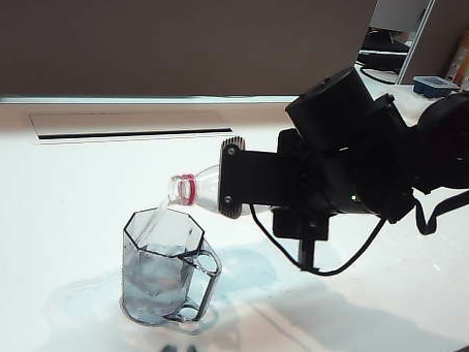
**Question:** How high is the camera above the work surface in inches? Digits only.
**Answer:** 15.7

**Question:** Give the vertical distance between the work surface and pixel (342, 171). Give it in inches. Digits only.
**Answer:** 8.9

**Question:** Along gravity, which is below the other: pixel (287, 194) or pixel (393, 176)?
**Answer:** pixel (287, 194)

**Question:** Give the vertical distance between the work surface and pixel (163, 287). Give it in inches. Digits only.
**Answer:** 2.2

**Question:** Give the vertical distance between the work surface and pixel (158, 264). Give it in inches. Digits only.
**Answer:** 3.5

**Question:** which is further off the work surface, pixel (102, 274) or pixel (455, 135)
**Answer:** pixel (455, 135)

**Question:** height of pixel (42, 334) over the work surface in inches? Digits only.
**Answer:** 0.0

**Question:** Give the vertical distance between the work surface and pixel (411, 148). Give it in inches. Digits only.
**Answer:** 10.3

